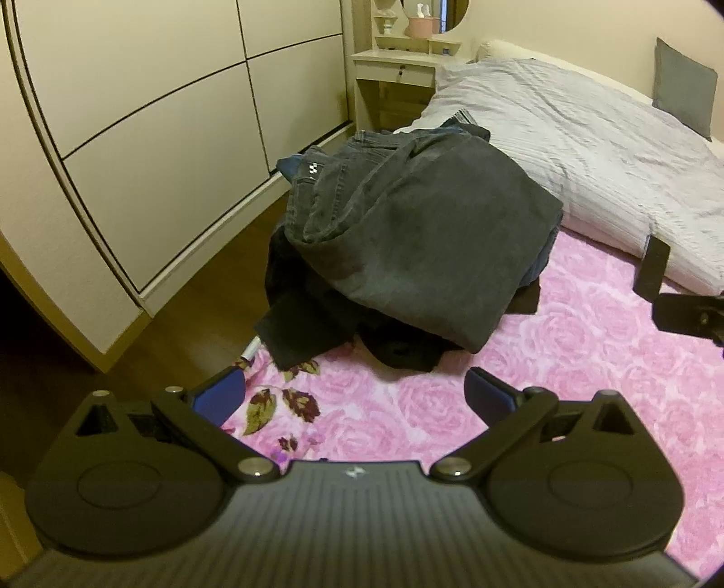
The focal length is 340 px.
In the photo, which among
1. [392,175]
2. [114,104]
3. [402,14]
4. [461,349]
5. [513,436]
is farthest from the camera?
[402,14]

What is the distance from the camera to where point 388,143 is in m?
0.479

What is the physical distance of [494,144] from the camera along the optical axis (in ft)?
2.557

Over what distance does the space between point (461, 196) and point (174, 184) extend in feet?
3.889

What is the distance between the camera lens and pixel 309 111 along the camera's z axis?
1.688 m

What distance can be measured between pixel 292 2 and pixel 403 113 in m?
0.898

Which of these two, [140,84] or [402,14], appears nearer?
[140,84]

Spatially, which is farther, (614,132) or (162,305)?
(162,305)

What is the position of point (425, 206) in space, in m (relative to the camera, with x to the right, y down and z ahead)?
(0.092, -0.108, 0.423)

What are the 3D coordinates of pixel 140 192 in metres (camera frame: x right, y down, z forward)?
(-0.812, -0.368, 1.058)

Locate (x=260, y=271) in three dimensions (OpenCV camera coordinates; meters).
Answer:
(-0.392, -0.076, 1.383)

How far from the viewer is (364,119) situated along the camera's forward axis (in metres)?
1.867

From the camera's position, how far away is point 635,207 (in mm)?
601

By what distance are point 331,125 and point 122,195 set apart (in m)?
1.322

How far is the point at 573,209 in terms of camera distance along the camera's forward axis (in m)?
0.679

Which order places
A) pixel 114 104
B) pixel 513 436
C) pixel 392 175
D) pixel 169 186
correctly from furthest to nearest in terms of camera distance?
pixel 169 186, pixel 114 104, pixel 392 175, pixel 513 436

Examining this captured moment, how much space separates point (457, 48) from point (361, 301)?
1604mm

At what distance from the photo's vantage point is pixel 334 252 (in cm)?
39.2

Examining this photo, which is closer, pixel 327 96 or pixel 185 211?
pixel 185 211

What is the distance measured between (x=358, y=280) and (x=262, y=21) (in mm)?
1505

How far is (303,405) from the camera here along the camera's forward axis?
470 millimetres

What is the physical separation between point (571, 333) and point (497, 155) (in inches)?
13.80

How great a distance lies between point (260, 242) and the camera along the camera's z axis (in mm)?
1503
